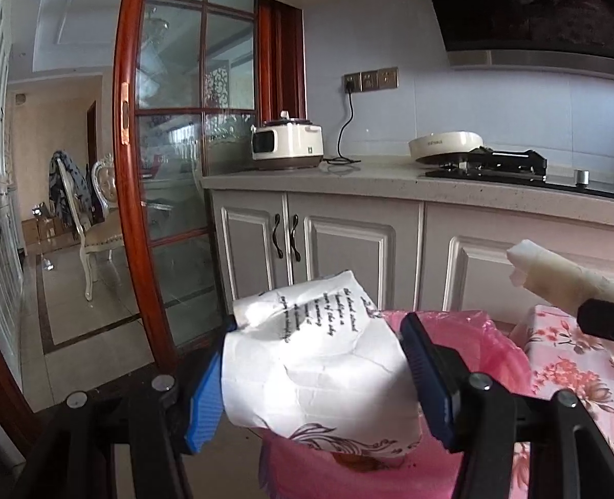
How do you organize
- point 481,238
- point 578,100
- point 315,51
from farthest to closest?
point 315,51 → point 578,100 → point 481,238

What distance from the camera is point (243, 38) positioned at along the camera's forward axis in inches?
48.49

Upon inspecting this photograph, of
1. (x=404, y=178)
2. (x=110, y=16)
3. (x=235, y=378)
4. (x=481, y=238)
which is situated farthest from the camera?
(x=110, y=16)

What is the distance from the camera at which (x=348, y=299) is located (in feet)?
0.358

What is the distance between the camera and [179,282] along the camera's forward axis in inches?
49.21

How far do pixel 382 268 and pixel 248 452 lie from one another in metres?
0.732

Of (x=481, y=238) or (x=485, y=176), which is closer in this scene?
(x=481, y=238)

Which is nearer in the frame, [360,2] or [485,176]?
[485,176]

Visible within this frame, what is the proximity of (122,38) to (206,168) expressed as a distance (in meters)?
0.665

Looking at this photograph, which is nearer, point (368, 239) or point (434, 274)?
point (434, 274)

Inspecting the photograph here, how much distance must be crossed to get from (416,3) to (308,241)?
103.9cm

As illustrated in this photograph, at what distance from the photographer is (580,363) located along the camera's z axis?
0.943ft

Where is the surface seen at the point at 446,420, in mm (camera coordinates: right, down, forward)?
(35, 44, 66)

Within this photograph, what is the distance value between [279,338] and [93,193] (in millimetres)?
3523

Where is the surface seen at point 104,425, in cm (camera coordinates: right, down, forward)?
(-5.5, 4.7, 6.2)

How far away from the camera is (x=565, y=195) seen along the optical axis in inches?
15.18

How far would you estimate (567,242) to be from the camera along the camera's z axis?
419 millimetres

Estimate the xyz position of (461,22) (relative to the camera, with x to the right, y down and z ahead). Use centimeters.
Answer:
(48.1, -72.1, 71.9)

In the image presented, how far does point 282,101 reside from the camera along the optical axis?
1417mm

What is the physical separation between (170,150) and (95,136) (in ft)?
13.516

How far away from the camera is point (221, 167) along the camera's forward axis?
1.325 m

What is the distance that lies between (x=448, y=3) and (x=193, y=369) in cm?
111.2

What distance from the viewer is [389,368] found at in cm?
9.5
